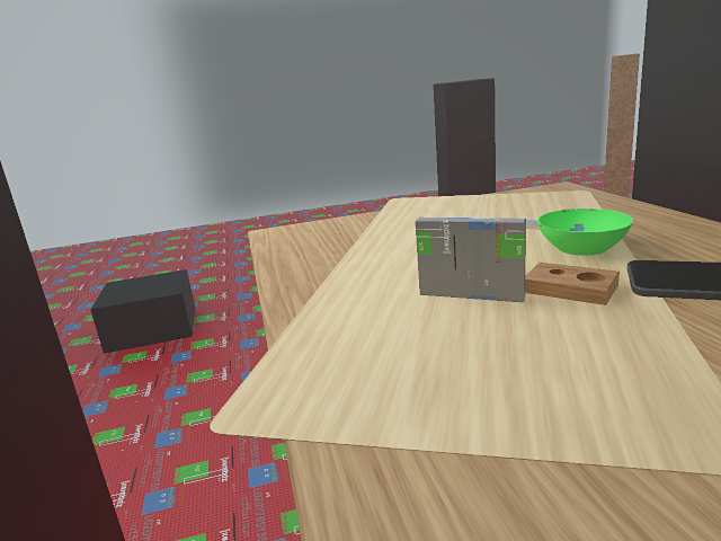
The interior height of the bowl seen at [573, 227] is 29 mm.
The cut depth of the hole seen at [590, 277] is 8 mm.
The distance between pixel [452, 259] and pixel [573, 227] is 225 mm.
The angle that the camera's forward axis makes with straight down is 70 deg.
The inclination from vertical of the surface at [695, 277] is 90 deg.
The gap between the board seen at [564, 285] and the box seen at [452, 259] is 10 mm.
